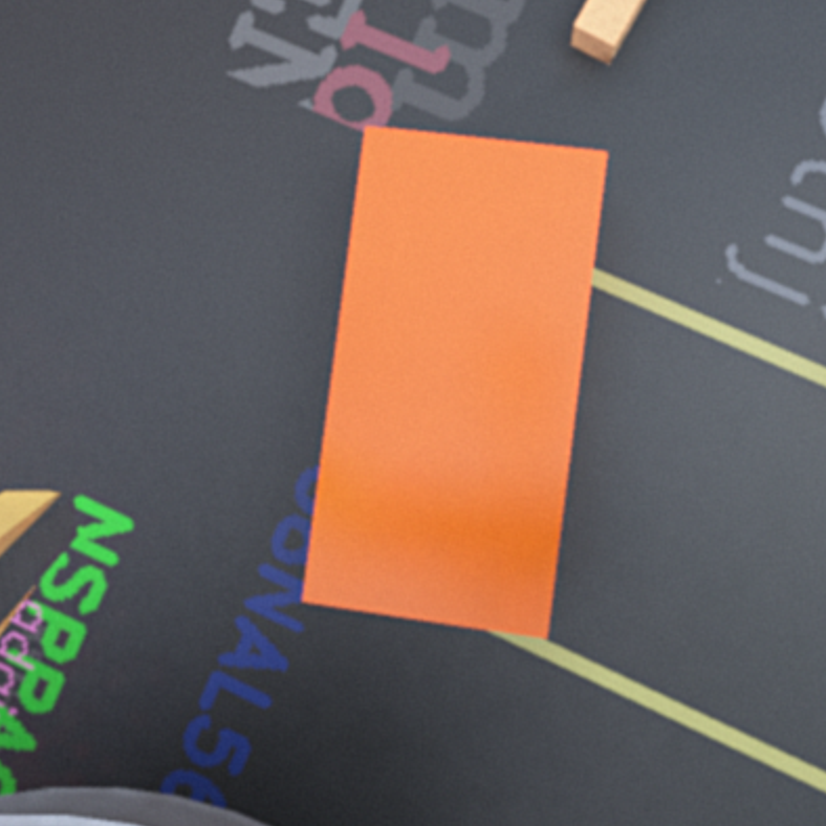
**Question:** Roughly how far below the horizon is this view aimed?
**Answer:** 82 deg

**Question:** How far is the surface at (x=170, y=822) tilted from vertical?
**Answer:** 6 deg

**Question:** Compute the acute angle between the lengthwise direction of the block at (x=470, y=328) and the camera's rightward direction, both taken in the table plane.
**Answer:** 83 deg

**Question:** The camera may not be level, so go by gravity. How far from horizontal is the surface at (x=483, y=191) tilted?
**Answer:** 0 deg

